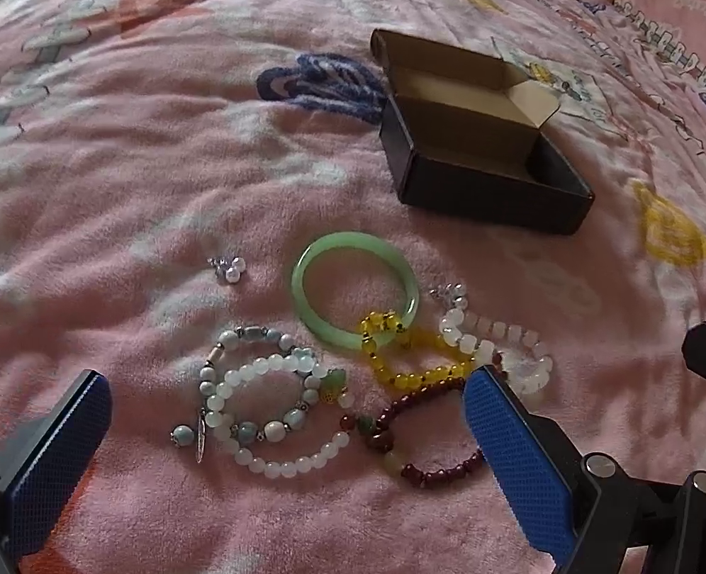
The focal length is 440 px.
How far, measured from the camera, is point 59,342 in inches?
7.36

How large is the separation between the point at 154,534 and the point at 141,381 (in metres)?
0.074

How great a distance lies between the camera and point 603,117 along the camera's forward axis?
47.6 centimetres

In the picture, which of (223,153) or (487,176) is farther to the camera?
(223,153)

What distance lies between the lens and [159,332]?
204 millimetres

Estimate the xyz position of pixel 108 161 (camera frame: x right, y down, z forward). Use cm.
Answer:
(-16.9, -8.7, 26.0)

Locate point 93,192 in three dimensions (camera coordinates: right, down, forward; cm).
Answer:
(-16.8, -6.1, 24.3)

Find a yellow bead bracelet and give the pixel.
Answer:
(403, 358)

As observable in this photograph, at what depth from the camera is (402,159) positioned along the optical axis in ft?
0.910

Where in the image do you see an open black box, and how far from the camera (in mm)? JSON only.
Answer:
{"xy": [485, 147], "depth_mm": 357}

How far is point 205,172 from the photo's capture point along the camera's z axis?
27.5 cm

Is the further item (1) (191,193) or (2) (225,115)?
(2) (225,115)

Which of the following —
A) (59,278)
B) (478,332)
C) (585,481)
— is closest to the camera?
(585,481)

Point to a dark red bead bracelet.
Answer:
(424, 436)

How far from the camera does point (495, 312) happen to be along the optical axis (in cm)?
25.9

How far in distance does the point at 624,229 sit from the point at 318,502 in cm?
34.4

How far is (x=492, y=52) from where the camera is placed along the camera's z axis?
0.496m

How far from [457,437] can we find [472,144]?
9.77 inches

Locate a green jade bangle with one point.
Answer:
(355, 289)

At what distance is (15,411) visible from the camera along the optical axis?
0.160 meters

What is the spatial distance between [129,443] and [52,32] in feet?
1.528
